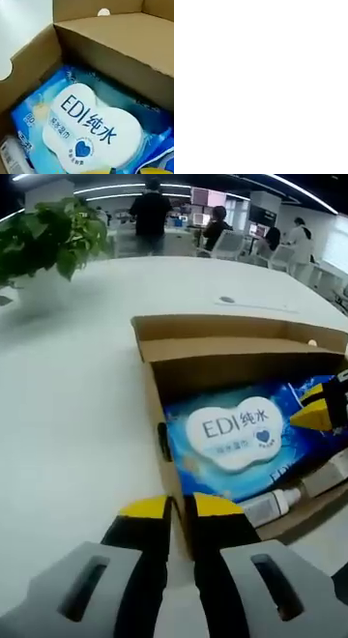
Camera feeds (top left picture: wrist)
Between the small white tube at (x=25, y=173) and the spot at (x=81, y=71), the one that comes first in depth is the small white tube at (x=25, y=173).
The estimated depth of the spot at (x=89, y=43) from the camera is 154 millimeters.
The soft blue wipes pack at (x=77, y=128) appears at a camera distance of 165 millimeters.
